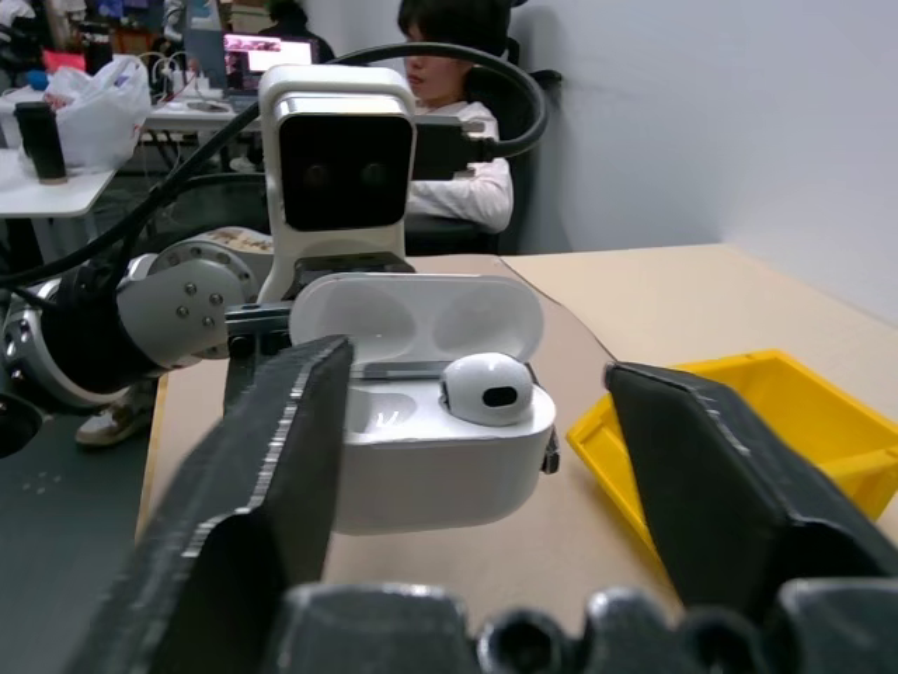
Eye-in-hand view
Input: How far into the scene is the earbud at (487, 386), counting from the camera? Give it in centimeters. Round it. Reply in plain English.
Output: The earbud at (487, 386) sits 11 cm from the camera.
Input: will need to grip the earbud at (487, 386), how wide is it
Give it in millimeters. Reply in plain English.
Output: The earbud at (487, 386) is roughly 18 mm across.
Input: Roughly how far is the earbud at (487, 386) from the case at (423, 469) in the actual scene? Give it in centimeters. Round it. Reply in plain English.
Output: Measured in 3D, the distance from the earbud at (487, 386) to the case at (423, 469) is 2 cm.
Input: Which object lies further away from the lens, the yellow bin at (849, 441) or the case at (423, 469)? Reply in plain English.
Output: Comparing the yellow bin at (849, 441) with the case at (423, 469), the object at greater depth is the yellow bin.
